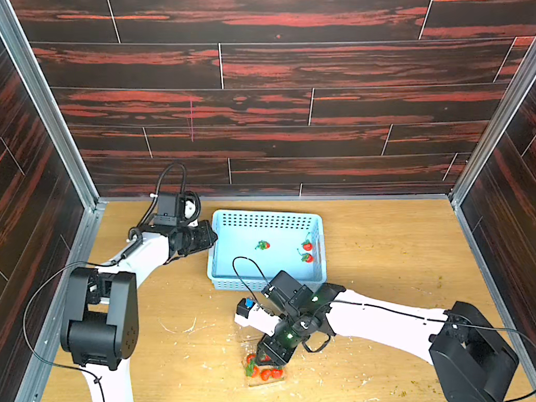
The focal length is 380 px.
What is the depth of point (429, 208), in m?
1.211
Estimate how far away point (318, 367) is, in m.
0.889
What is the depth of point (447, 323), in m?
0.496
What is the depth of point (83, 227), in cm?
122.3
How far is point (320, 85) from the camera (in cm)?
94.5
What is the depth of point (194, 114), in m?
1.010
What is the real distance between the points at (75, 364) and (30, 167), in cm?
60.3
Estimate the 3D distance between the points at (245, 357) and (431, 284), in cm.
54.1
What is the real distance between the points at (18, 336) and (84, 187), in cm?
49.3
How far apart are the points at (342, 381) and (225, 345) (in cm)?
28.4
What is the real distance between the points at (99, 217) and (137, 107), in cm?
40.1
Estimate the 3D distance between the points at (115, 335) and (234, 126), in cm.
67.9
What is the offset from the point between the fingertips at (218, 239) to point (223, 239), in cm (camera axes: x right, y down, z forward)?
0.5, 0.1, 8.1
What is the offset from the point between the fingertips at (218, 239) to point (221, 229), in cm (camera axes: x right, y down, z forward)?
-0.1, -2.9, 8.6
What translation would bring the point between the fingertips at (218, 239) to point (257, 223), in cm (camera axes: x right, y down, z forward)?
10.1, -4.3, 7.3
